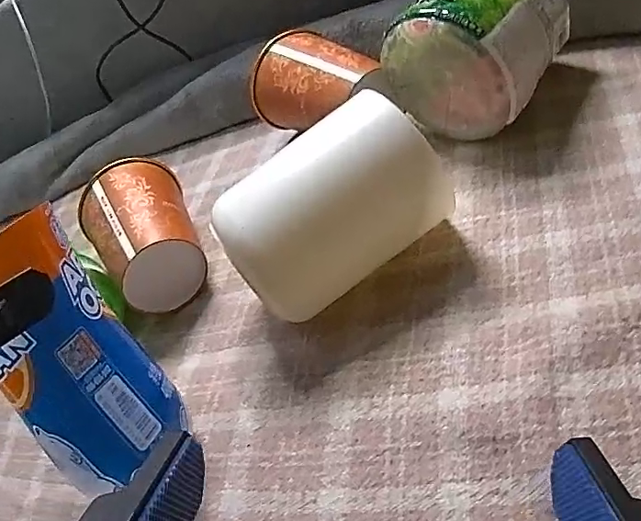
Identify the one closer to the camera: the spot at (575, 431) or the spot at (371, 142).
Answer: the spot at (575, 431)
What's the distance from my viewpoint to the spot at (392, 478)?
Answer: 20.0 centimetres
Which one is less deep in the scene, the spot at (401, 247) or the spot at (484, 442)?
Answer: the spot at (484, 442)
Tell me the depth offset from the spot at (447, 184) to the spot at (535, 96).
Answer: 7.3 centimetres
